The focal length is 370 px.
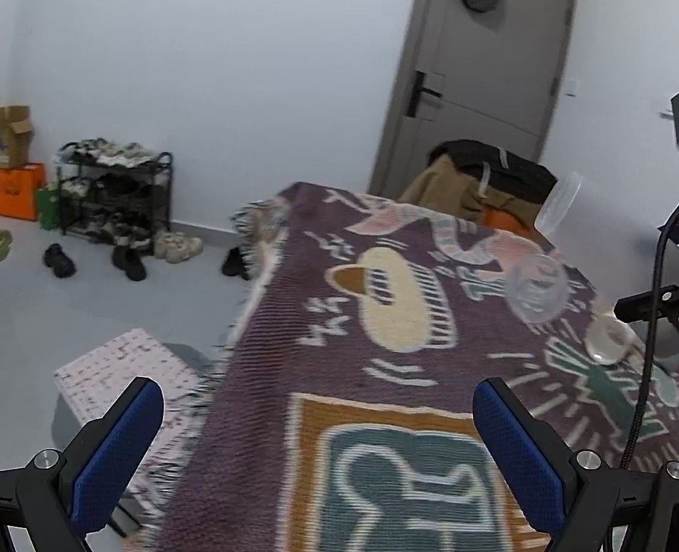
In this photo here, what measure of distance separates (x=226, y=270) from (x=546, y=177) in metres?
1.45

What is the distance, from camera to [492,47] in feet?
4.88

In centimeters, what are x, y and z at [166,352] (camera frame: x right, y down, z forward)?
(-33.3, 15.0, 65.0)

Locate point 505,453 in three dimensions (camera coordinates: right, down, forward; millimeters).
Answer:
(46, 48, 86)

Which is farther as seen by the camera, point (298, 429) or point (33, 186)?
point (33, 186)

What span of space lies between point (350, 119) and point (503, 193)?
2.837 feet

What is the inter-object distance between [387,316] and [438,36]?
168.5 centimetres

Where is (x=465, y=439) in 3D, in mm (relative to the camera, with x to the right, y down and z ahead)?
(93, 119, 240)

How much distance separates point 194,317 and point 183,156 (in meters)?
0.87

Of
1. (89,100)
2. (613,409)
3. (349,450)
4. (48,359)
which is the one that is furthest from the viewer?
(89,100)

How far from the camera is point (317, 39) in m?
1.48

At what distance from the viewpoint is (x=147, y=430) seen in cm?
9.0

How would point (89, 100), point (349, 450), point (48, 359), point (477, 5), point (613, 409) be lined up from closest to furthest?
point (349, 450), point (613, 409), point (48, 359), point (477, 5), point (89, 100)

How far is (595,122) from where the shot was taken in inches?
51.09

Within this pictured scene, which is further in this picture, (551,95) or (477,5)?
(551,95)

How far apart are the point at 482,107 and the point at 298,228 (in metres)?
1.64

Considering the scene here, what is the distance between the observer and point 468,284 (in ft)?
1.58

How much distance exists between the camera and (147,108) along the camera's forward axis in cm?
157.8

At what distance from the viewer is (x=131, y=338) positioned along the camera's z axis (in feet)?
2.13

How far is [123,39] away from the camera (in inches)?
54.18

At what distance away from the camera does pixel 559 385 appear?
32.4 centimetres

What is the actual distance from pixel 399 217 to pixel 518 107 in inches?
61.92

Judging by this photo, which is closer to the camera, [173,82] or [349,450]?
[349,450]
